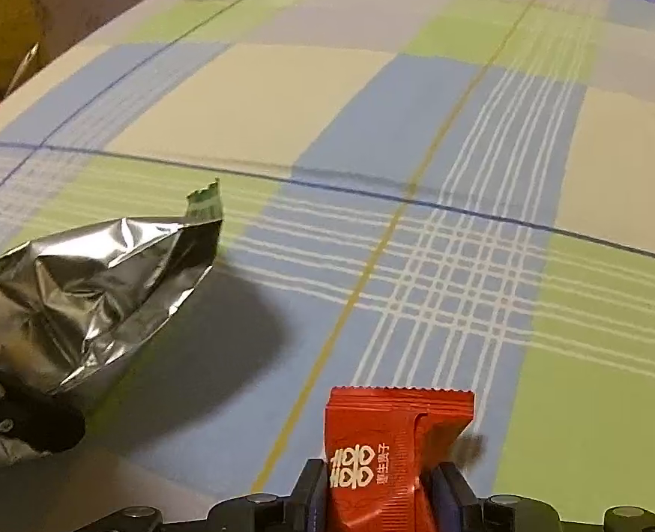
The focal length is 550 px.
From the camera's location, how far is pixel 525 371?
20.1cm

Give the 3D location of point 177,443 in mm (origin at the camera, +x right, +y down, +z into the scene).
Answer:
(-56, 64, 195)

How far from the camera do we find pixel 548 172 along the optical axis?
289mm

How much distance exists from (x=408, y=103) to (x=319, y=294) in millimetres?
171

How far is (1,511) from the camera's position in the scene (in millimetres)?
179

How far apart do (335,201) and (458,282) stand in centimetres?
8.1

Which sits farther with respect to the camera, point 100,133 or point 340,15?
point 340,15

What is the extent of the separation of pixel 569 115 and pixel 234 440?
0.936 ft

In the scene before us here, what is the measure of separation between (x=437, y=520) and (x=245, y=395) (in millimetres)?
108

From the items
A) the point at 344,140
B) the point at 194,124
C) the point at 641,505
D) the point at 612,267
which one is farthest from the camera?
the point at 194,124

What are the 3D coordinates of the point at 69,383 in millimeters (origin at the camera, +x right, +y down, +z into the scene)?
(-87, 36, 171)

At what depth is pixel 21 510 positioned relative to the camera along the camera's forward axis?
17.8 cm

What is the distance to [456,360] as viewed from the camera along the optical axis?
0.684 ft

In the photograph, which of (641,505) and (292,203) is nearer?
(641,505)

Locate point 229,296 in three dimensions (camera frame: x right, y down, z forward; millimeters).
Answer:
(-43, 13, 247)

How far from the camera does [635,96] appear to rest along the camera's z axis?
35.1cm

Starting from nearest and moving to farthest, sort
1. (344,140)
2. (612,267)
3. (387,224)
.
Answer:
(612,267)
(387,224)
(344,140)

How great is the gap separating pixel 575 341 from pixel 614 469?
0.058 metres

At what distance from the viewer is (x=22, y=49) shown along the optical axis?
1.010 m

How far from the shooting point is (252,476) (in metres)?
0.182

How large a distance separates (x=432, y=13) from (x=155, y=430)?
43.1 cm

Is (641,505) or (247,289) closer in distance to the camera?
(641,505)

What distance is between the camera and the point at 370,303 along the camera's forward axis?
0.234 meters
